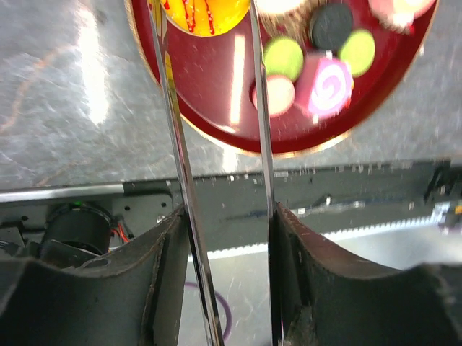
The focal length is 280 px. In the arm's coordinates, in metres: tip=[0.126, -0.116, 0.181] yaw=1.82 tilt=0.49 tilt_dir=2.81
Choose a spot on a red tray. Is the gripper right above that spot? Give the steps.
Red tray: at (214, 91)
Going straight down, the gripper lands at: (190, 129)
Error right in the image ≈ 0.029 m
Error up in the image ≈ 0.030 m
Image right, in the arm's axes = (cos(yaw), sin(yaw)) = (cos(1.82), sin(1.82)) = (-0.247, 0.969)
Image up, in the arm's axes = (-sin(yaw), cos(yaw)) = (-0.969, -0.247)
Move = error right × image right + error up × image up = 0.029 × (-0.247, 0.969) + 0.030 × (-0.969, -0.247) = (-0.036, 0.021) m
Goal = tip + move = (0.126, -0.116) + (-0.036, 0.021) = (0.090, -0.095) m
Distance to move = √((-0.036)² + 0.021²) = 0.042 m
Lined up (within 0.02 m)? 0.042 ≥ 0.02, so no
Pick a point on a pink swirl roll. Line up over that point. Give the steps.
Pink swirl roll: at (325, 84)
Going straight down, the gripper lands at: (190, 129)
Error right in the image ≈ 0.135 m
Error up in the image ≈ 0.038 m
Image right, in the arm's axes = (cos(yaw), sin(yaw)) = (cos(1.82), sin(1.82)) = (-0.247, 0.969)
Image up, in the arm's axes = (-sin(yaw), cos(yaw)) = (-0.969, -0.247)
Move = error right × image right + error up × image up = 0.135 × (-0.247, 0.969) + 0.038 × (-0.969, -0.247) = (-0.070, 0.121) m
Goal = tip + move = (0.126, -0.116) + (-0.070, 0.121) = (0.056, 0.005) m
Distance to move = √((-0.070)² + 0.121²) = 0.140 m
Lined up already (within 0.02 m)? 0.140 ≥ 0.02, so no
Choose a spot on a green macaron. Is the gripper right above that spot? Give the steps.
Green macaron: at (283, 54)
Going straight down, the gripper lands at: (190, 129)
Error right in the image ≈ 0.099 m
Error up in the image ≈ 0.066 m
Image right, in the arm's axes = (cos(yaw), sin(yaw)) = (cos(1.82), sin(1.82)) = (-0.247, 0.969)
Image up, in the arm's axes = (-sin(yaw), cos(yaw)) = (-0.969, -0.247)
Move = error right × image right + error up × image up = 0.099 × (-0.247, 0.969) + 0.066 × (-0.969, -0.247) = (-0.088, 0.080) m
Goal = tip + move = (0.126, -0.116) + (-0.088, 0.080) = (0.038, -0.036) m
Distance to move = √((-0.088)² + 0.080²) = 0.119 m
Lined up (within 0.02 m)? 0.119 ≥ 0.02, so no
